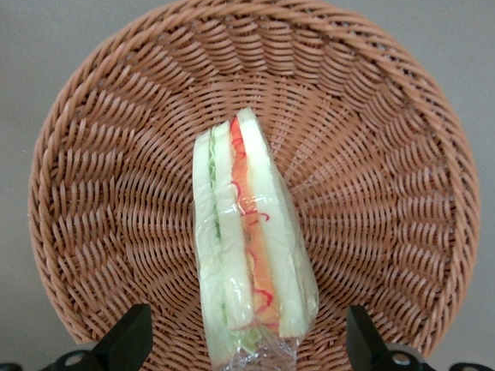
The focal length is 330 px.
If you cut the photo in half but wanted to keep the part of the reddish-brown wicker basket near (402, 165), which half would you keep, right or left?
Right.

If you pull the reddish-brown wicker basket near (402, 165) toward the centre of the photo, on which side of it are you, left or right?
Left.

